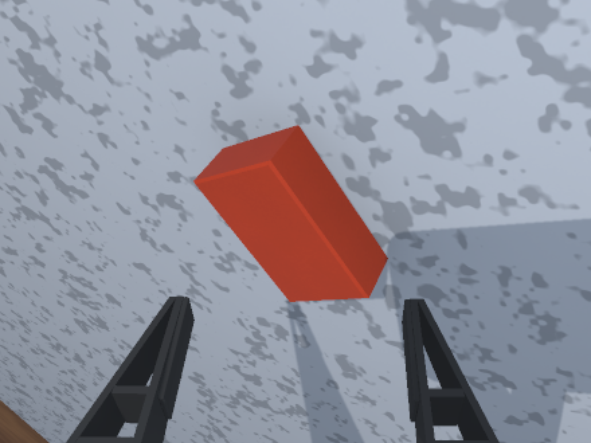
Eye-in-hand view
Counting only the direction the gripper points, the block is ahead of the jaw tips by 2.8 cm.
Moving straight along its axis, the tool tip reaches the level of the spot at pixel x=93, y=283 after 10.0 cm.
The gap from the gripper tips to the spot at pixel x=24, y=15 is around 12.4 cm.
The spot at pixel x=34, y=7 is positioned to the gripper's left.
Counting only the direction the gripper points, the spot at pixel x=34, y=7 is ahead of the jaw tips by 7.9 cm.
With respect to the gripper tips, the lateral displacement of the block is 0.3 cm to the left.
